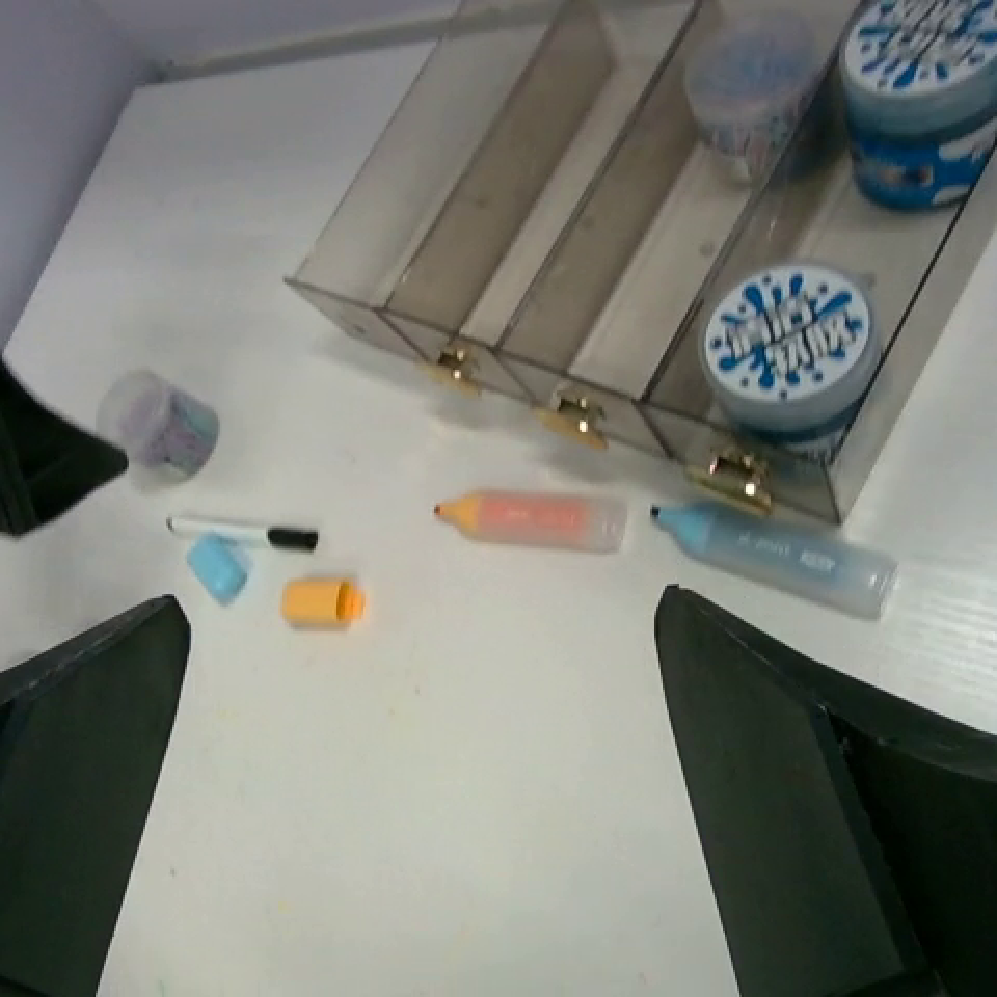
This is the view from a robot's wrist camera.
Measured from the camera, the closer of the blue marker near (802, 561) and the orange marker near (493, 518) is the blue marker.
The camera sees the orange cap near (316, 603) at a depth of 44 centimetres.
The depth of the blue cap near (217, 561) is 49 centimetres.
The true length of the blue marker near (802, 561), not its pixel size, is 10 centimetres.
